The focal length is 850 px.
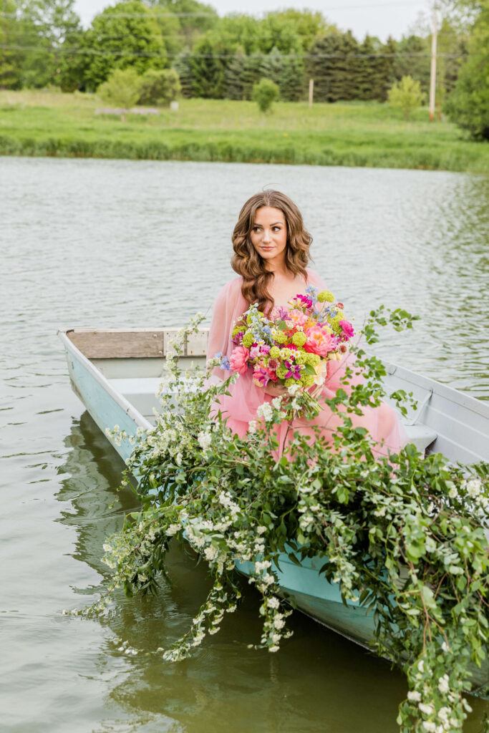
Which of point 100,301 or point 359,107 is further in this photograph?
point 359,107

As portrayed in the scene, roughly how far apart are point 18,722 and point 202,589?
1302 mm

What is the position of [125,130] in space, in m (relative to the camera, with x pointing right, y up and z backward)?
(-6.14, 12.20, -44.09)

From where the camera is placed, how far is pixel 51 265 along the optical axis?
13641 millimetres

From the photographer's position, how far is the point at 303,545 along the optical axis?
3.33 m

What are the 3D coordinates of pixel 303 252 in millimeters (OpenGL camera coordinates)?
(294, 572, -4270)

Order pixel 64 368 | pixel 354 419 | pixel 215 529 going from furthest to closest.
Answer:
pixel 64 368 > pixel 354 419 > pixel 215 529

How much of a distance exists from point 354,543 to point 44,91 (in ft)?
240

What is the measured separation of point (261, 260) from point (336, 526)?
5.55 feet

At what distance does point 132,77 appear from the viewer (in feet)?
195

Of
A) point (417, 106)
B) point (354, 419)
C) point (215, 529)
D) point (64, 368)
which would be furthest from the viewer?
point (417, 106)

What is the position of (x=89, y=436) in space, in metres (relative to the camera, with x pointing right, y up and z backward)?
(-1.22, -0.55, -6.75)

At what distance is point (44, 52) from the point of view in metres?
79.0

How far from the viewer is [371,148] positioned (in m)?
40.4

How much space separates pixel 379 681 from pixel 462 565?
40.6 inches

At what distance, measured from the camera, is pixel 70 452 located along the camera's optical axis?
21.1ft

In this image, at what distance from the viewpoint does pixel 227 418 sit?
363 centimetres

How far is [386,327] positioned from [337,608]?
7.19m

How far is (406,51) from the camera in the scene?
79.0m

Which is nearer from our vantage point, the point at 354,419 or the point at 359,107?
the point at 354,419

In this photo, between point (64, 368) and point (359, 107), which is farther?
point (359, 107)

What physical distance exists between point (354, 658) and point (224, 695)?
0.63 m

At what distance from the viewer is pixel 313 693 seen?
3611mm
